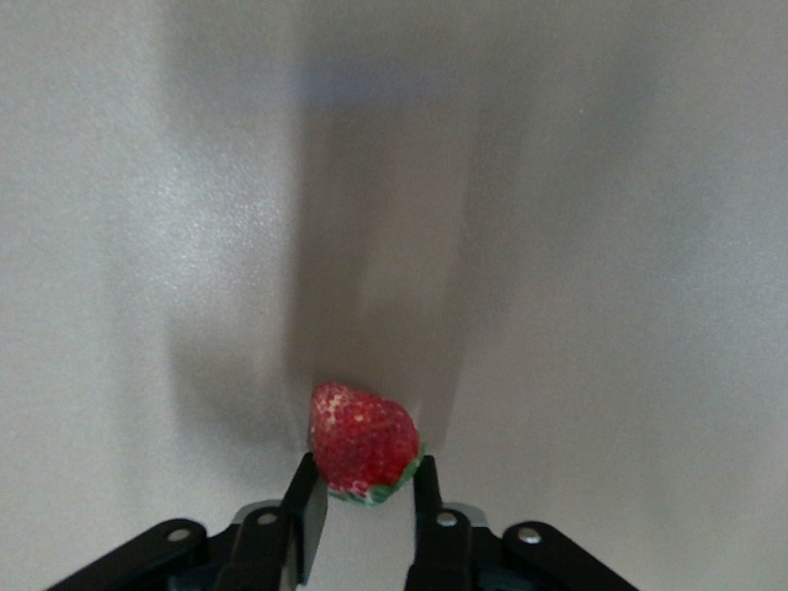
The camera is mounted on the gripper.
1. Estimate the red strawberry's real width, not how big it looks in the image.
3.3 cm.
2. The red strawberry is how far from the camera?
13.1 cm.
